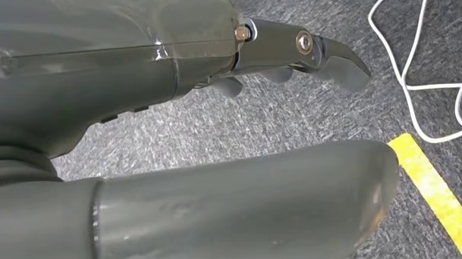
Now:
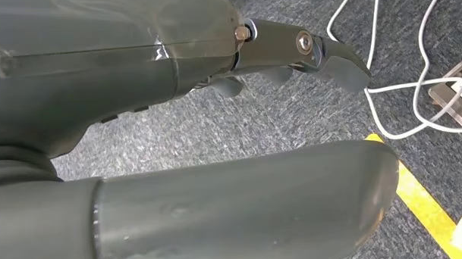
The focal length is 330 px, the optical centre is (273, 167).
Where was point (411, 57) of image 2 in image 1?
[458, 55]
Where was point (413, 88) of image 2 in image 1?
[455, 90]
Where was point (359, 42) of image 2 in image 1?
[401, 34]
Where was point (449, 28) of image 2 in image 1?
out of view
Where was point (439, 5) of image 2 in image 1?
out of view
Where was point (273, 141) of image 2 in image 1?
[298, 129]
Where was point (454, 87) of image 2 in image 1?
out of view
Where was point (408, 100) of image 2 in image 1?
[449, 101]
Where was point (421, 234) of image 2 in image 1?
[446, 244]
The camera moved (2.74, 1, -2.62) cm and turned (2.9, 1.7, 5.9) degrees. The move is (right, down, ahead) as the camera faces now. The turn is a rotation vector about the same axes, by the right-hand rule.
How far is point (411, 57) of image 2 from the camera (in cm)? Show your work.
Same point in image 1: (458, 55)
Lens distortion: small
With the camera's turn undone = (458, 55) rotated by (-2.9, -1.7, -5.9) degrees = (431, 58)
Shift in x = 431 - 411 = 20 px
Pixels from centre = 431 - 273 = 158 px
Depth = (focal length * move right - pixels from centre * move ahead) / shift = (330 * 2.74 - 158 * (-2.62)) / 20 = (904.2 - (-413.96)) / 20 = 1318.16 / 20 = 65.9 cm
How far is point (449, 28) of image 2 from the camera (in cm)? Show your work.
Same point in image 1: out of view, so can't triangulate
Depth by eye: about 62.4 cm
